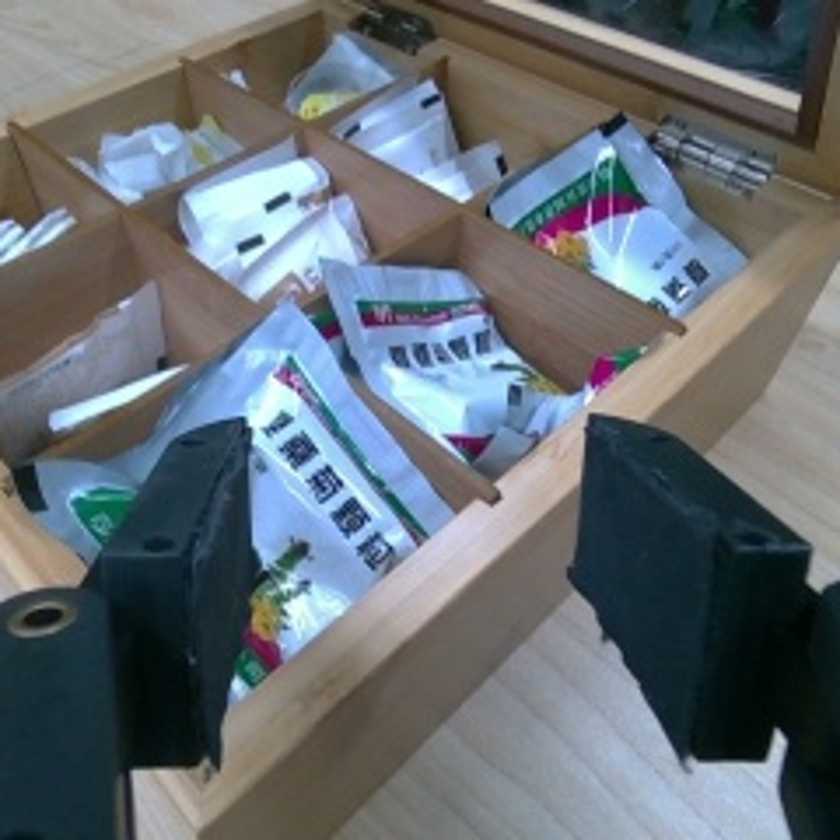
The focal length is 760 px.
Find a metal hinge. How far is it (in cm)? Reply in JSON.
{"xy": [733, 166], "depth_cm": 22.9}
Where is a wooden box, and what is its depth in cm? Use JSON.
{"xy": [537, 71], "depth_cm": 26.7}
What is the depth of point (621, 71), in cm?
24.5
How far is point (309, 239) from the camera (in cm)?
23.5
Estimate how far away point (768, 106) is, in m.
0.22
